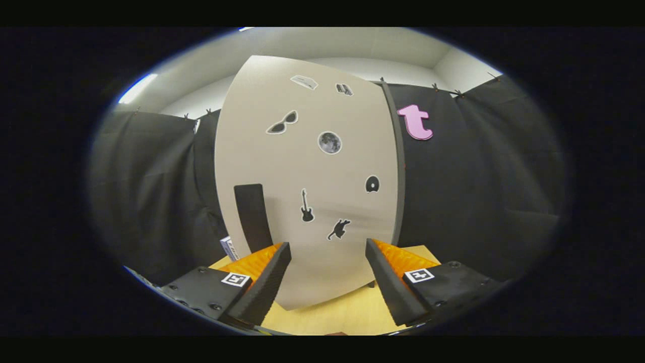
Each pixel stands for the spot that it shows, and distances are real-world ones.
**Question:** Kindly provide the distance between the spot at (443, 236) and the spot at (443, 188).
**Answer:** Close to 36.9 centimeters.

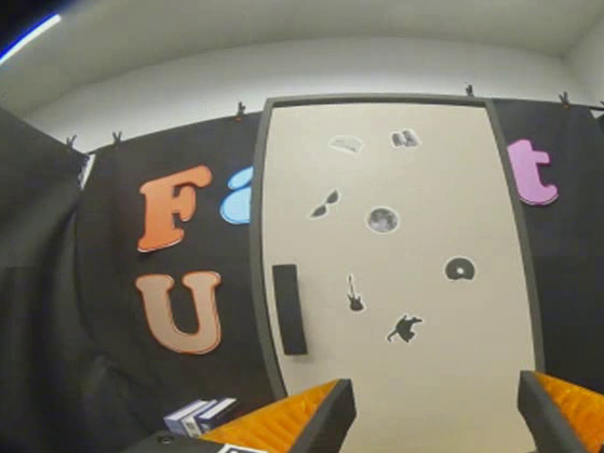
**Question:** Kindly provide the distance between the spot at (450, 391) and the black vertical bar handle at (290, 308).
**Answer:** Close to 25.7 centimeters.

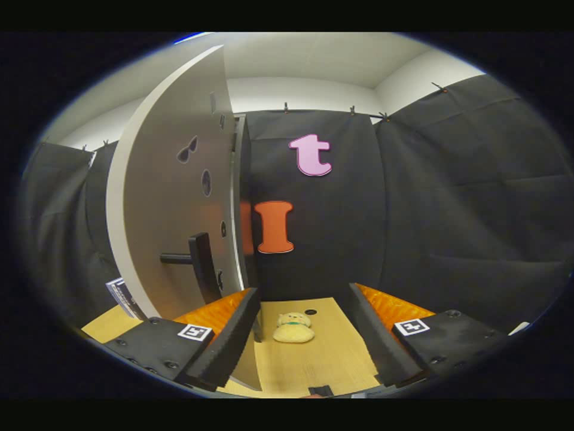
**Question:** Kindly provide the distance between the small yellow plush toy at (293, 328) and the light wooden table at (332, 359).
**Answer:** Close to 20.6 centimeters.

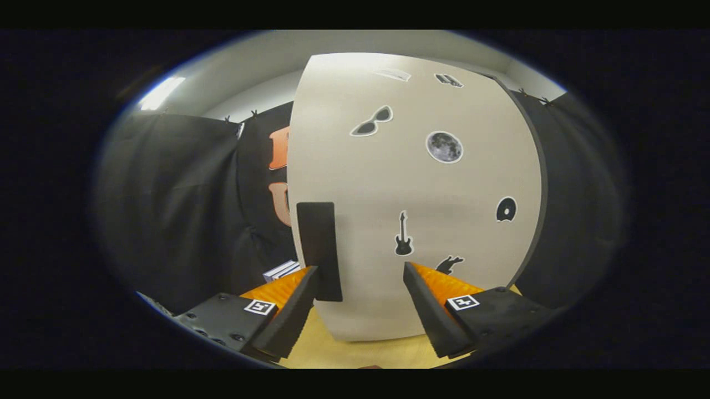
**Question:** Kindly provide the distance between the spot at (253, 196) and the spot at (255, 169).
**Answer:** Close to 21.5 centimeters.

